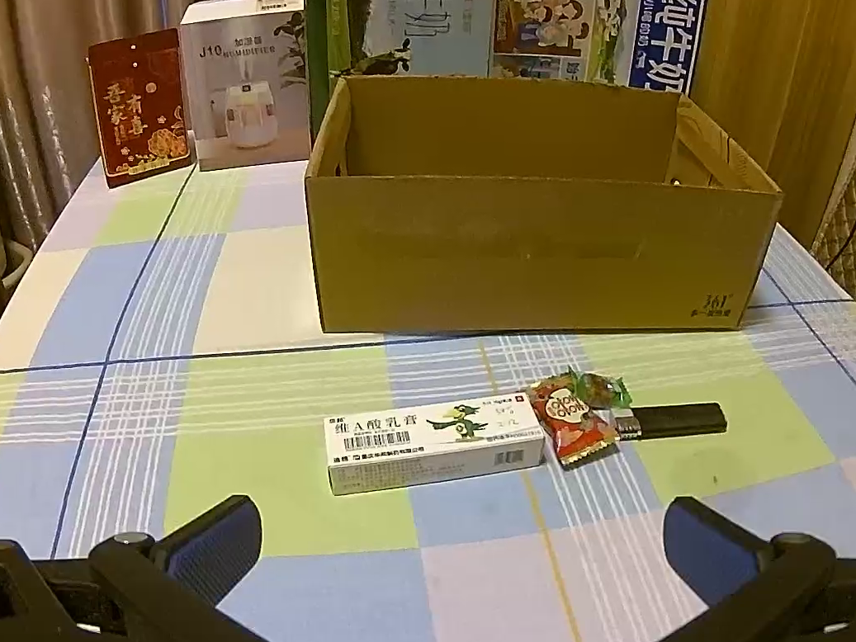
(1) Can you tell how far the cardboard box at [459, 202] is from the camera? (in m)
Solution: Maybe 0.382 metres.
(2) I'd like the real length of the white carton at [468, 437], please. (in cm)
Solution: 12.5 centimetres, roughly.
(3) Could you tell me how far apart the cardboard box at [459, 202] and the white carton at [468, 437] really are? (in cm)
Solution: About 14.7 centimetres, straight-line.
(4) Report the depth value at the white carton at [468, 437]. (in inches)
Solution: It's roughly 13.9 inches from the lens.
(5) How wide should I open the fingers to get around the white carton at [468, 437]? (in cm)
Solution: 4.5 centimetres or so.
